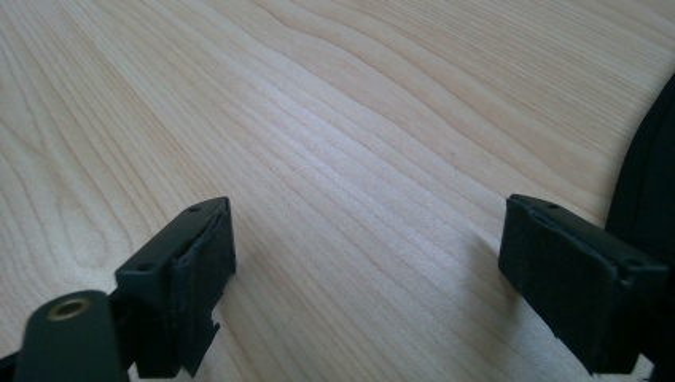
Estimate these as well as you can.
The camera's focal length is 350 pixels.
(1) Let me know whether the spot at <287, 70> is farther from the camera than 19 cm.
1: Yes
2: No
Solution: 2
(2) Depth to the spot at <421, 250>, please.
1: 2.6 cm
2: 1.3 cm
3: 10.5 cm
4: 5.2 cm
Solution: 3
(3) The spot at <187, 77> is how far from the camera?
1: 14.0 cm
2: 4.3 cm
3: 7.7 cm
Solution: 1
(4) State how much farther from the camera the spot at <35, 120> is than the spot at <360, 277>.
1: 4.9 cm
2: 1.5 cm
3: 0.8 cm
4: 2.7 cm
Solution: 4
(5) How far from the camera would you say the spot at <366, 222> is?
1: 7.3 cm
2: 16.5 cm
3: 11.0 cm
Solution: 3
(6) Tell me the distance from the camera to the spot at <212, 139>.
1: 12.5 cm
2: 24.9 cm
Solution: 1
